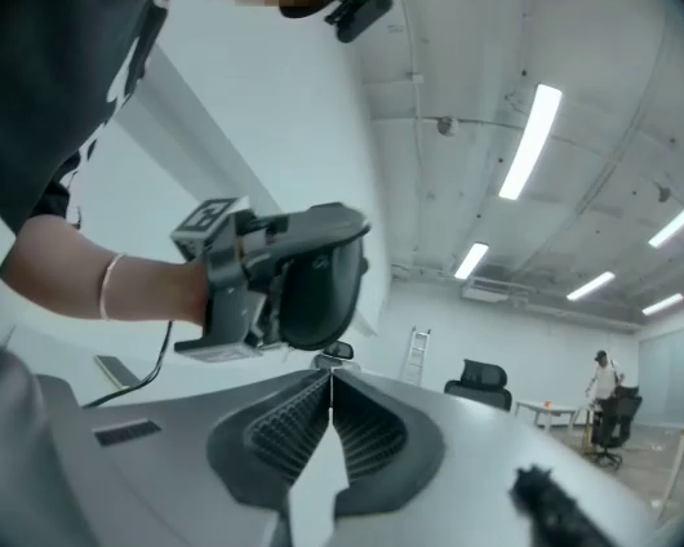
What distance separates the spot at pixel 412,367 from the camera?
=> The camera is 4118 millimetres from the spot at pixel 412,367.
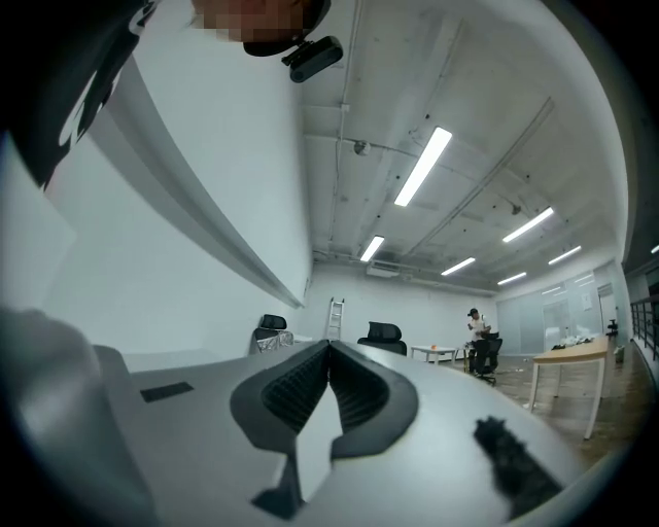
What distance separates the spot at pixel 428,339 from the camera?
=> The camera is 4414 millimetres from the spot at pixel 428,339.
